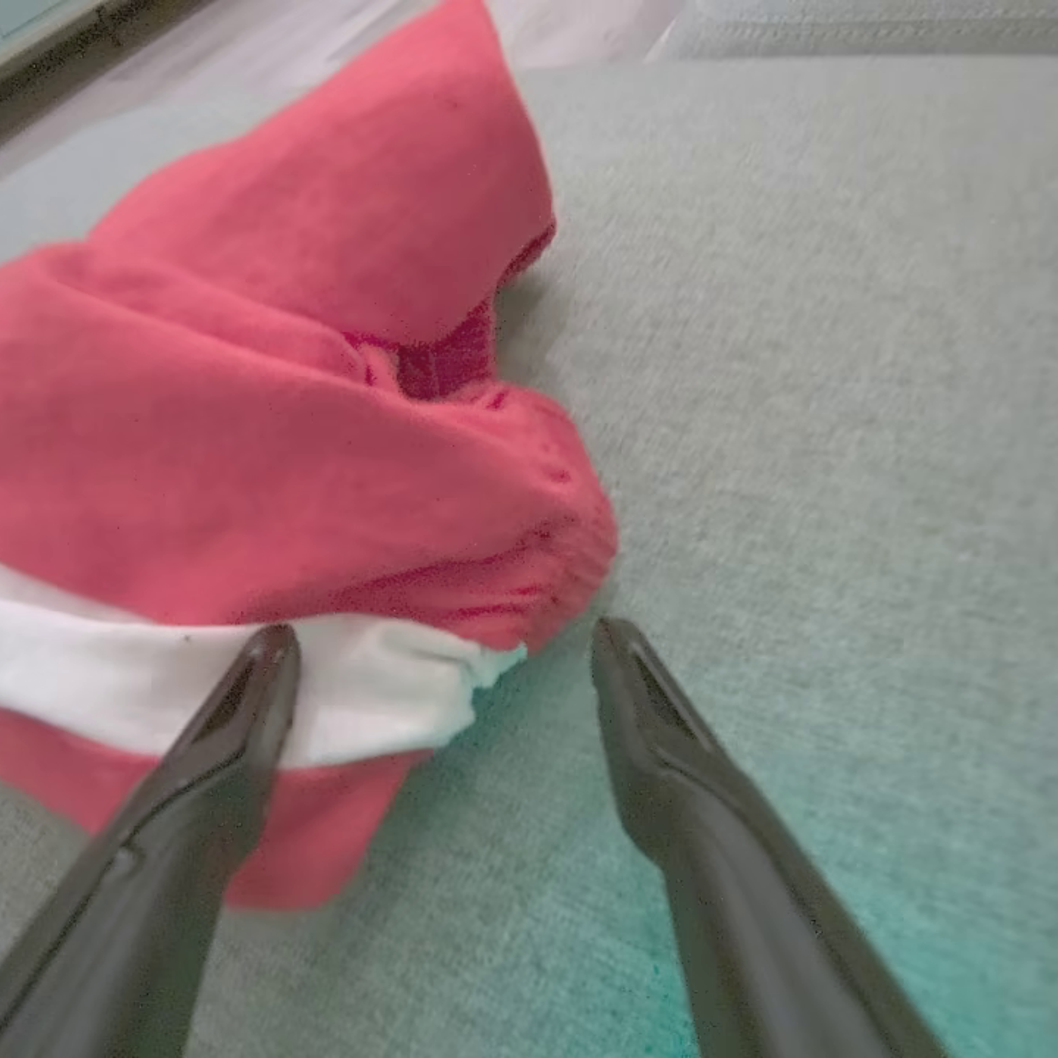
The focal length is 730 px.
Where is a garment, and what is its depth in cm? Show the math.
Location: (188, 443)
Opposite edges: (1, 266), (469, 699)
Span in the image = √((469 - 1)² + (699 - 266)²) = 638 px
Physical span ≈ 9.1 cm
Depth = focal length × physical span / span in the image = 730 × 9.1 / 638 = 10.4 cm
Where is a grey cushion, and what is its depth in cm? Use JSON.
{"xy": [939, 313], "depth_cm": 15.5}
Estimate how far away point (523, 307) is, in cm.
19.3
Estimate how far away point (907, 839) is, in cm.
10.4
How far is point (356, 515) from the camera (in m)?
0.102
